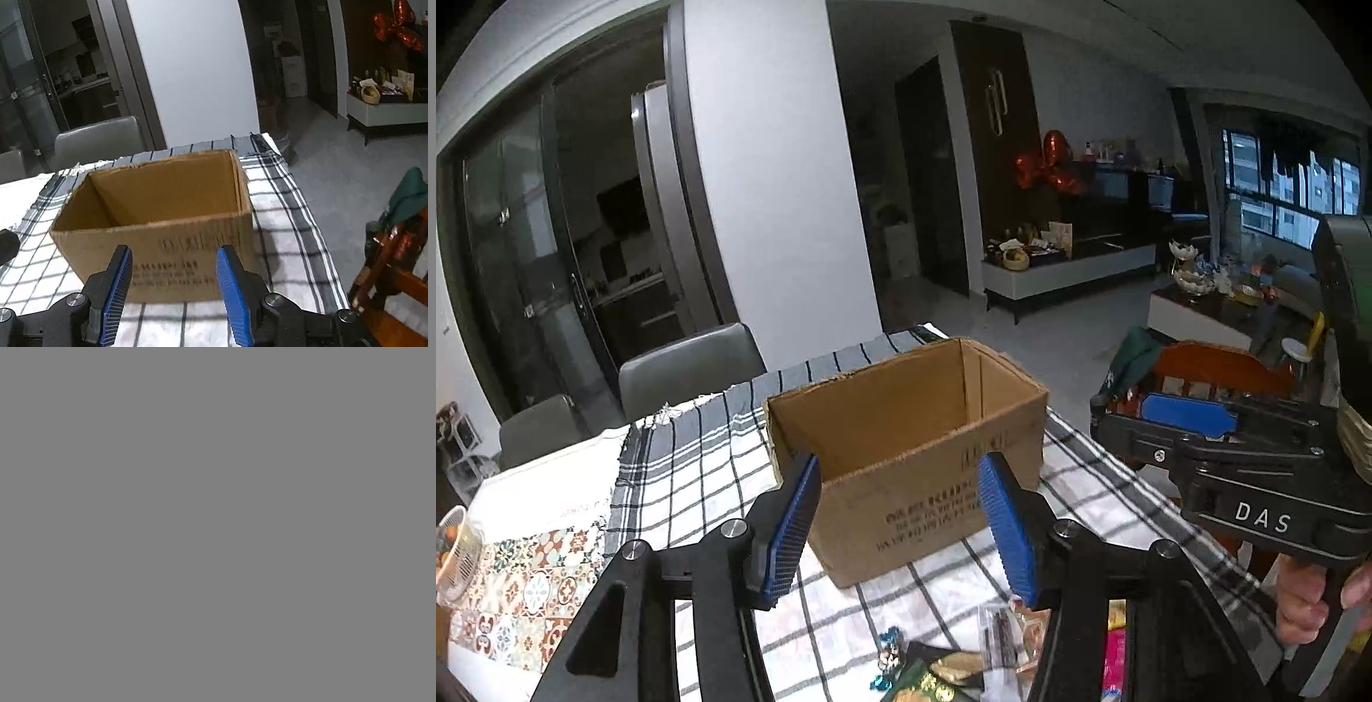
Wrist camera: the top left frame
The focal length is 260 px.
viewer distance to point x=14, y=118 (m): 1.5
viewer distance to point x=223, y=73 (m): 1.4
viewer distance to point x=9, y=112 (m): 1.5
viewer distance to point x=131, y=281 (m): 0.3
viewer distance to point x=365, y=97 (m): 1.8
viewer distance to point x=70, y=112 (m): 3.2
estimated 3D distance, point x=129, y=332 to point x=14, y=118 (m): 2.0
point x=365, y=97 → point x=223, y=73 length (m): 1.3
